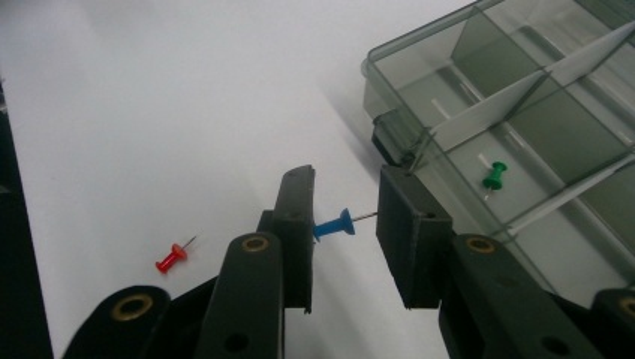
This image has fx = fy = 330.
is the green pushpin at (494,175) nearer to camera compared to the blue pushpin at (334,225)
nope

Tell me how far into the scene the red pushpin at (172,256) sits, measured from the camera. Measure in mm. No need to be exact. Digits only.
157

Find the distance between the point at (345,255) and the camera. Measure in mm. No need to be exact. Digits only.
157

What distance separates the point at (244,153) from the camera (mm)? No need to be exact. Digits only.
180

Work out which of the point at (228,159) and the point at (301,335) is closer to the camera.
point at (301,335)

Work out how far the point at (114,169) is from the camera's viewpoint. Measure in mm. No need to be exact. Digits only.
180

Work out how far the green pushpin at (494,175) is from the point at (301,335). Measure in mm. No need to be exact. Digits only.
122

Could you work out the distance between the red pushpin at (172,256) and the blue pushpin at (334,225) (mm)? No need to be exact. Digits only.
98

